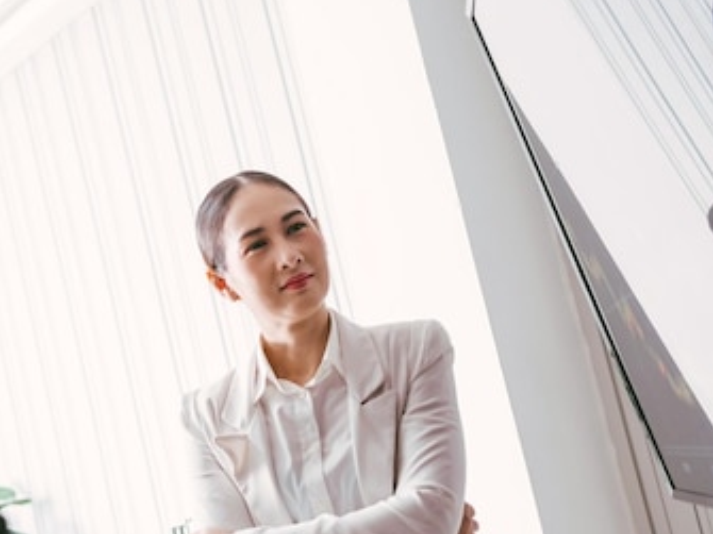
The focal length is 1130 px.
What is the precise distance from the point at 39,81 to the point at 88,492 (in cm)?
163

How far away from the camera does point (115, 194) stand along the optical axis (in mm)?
4108

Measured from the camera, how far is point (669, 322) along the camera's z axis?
4.33ft

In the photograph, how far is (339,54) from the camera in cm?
301

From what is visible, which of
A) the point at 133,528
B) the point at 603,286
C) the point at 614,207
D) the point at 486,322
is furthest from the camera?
the point at 133,528

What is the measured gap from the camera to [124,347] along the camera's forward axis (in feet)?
13.4

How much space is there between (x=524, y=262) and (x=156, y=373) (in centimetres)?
164

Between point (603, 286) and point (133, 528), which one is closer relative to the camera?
point (603, 286)

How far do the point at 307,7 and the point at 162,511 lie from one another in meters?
1.87

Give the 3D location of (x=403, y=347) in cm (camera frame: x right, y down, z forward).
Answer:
(8, 14, 189)

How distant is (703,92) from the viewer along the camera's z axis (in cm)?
95

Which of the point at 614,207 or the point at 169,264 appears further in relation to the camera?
the point at 169,264

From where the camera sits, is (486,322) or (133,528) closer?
(486,322)

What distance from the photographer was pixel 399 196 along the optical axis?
2894 millimetres

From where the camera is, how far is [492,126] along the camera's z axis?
2.88 metres

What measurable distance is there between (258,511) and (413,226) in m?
1.17

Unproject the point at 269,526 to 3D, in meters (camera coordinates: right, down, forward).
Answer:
(-0.14, 0.43, 1.82)

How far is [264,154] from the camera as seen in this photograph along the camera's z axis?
11.9 feet

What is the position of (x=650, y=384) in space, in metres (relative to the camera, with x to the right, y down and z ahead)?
(0.39, 0.16, 1.55)

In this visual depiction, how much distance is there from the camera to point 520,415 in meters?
2.68

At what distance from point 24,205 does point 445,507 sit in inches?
126

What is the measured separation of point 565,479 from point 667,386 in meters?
1.33

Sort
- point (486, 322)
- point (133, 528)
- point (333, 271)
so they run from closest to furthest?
point (486, 322)
point (333, 271)
point (133, 528)
